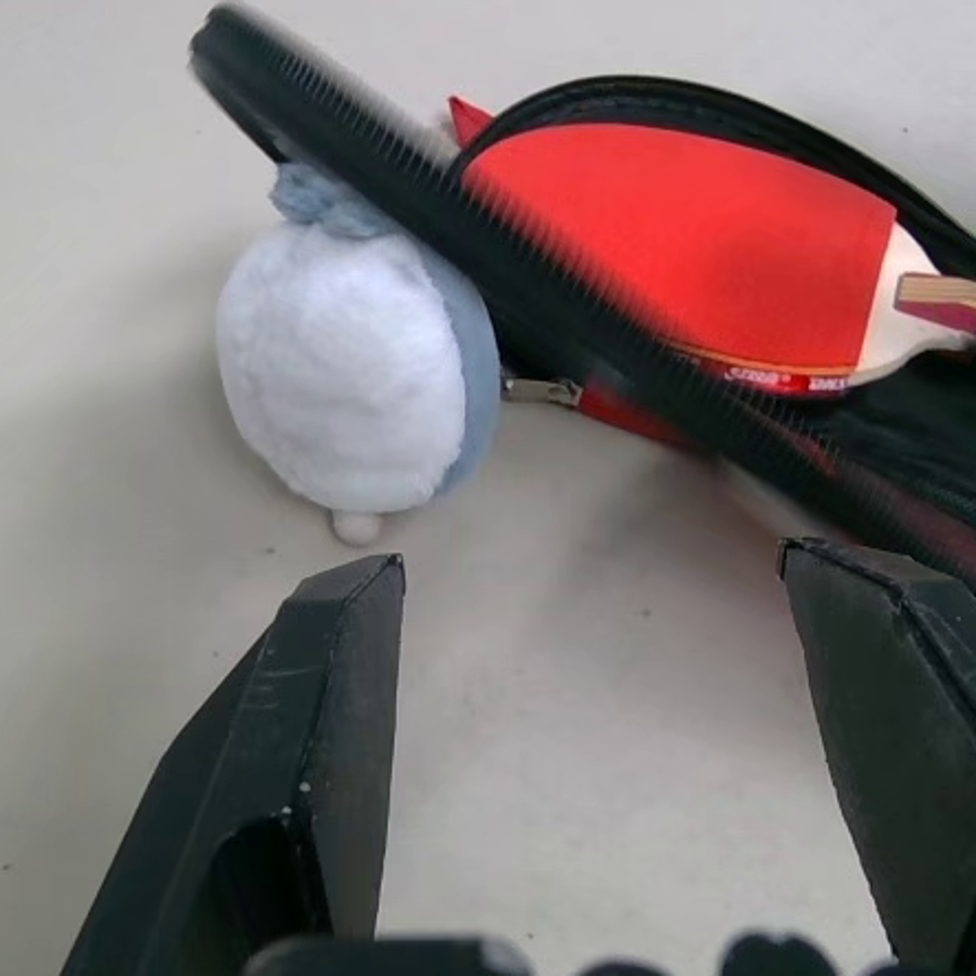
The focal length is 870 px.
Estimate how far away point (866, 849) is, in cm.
8.1
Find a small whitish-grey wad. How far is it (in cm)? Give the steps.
Location: (346, 375)
Edge pixels: (246, 252), (467, 473)
Size in pixels = √((467 - 246)² + (473 - 252)²) = 313 px
Actual size ≈ 7.3 cm
Distance = focal length · actual size / size in pixels = 870 · 7.3 / 313 = 20.3 cm
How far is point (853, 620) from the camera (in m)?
0.086
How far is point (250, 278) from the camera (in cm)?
19.4
